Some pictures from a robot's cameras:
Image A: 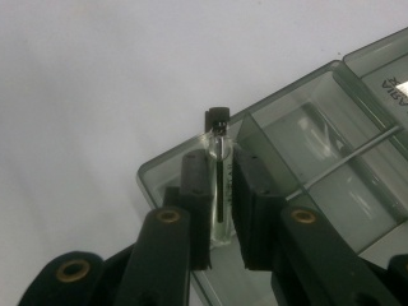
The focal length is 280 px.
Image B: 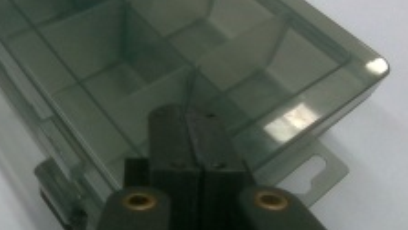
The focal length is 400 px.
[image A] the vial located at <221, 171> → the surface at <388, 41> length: 0.21 m
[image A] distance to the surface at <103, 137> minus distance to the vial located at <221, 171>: 0.09 m
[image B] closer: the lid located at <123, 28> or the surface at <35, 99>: The surface at <35, 99>
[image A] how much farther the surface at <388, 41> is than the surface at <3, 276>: 0.07 m
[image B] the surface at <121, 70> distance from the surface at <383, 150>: 0.14 m
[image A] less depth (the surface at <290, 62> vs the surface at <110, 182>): The surface at <110, 182>
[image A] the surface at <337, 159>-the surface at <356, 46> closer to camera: The surface at <337, 159>
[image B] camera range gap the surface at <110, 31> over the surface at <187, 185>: 0.11 m
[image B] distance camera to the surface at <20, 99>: 0.13 m
